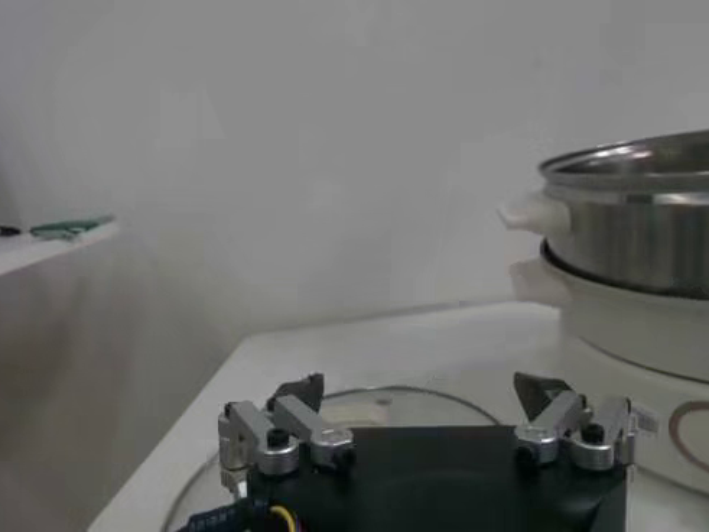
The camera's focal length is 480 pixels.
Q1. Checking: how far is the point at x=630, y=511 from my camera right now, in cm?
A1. Roughly 30.3 cm from the viewpoint.

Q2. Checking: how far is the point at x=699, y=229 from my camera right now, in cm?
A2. Roughly 24.4 cm from the viewpoint.

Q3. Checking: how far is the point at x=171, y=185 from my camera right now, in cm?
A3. Roughly 72.8 cm from the viewpoint.

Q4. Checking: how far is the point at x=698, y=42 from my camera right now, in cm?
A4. Roughly 56.3 cm from the viewpoint.

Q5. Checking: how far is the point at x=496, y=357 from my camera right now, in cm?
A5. Roughly 54.2 cm from the viewpoint.

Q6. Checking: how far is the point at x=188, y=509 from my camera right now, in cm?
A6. Roughly 40.3 cm from the viewpoint.

